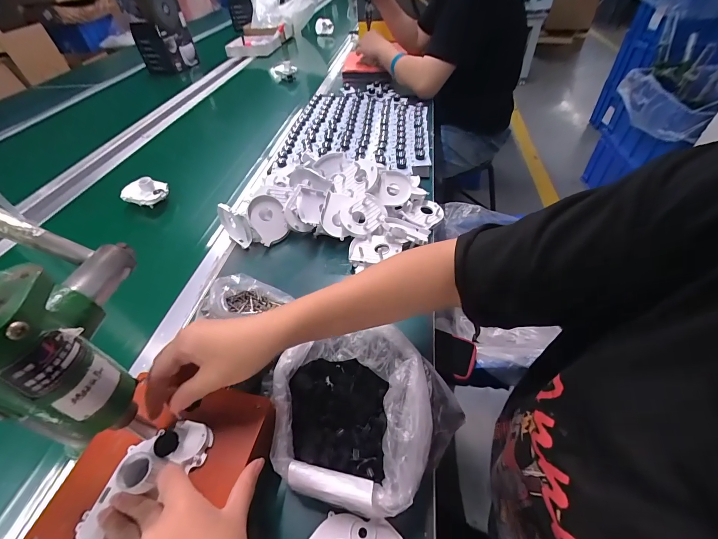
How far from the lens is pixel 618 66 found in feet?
5.12

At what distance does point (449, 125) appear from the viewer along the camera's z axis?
3.447ft

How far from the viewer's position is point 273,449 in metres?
0.31

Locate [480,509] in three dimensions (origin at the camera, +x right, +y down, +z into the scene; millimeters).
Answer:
(169, 335, 452)

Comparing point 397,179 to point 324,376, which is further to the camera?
point 397,179

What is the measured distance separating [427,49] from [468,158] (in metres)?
0.47

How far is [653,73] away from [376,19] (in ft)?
3.40

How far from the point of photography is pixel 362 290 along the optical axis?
0.32 meters

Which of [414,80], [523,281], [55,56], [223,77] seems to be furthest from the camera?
[55,56]

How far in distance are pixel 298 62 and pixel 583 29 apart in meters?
1.84

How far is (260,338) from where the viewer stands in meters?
0.28

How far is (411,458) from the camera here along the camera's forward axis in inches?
11.54

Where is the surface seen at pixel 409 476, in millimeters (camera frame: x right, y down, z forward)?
(44, 182, 285)

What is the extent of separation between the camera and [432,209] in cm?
59.0

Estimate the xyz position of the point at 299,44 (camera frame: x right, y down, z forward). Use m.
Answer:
(-0.290, -1.096, 1.574)

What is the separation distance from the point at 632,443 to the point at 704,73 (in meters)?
1.57

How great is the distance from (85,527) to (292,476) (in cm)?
15.9

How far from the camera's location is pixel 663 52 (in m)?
1.16

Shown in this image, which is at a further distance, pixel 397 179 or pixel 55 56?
pixel 55 56

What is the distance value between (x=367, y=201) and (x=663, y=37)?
1.39 m

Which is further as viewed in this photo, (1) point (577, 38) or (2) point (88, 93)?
(1) point (577, 38)

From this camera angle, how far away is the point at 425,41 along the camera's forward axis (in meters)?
1.16

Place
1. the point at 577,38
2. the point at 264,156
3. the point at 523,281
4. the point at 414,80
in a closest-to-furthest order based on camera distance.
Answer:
the point at 523,281
the point at 264,156
the point at 414,80
the point at 577,38
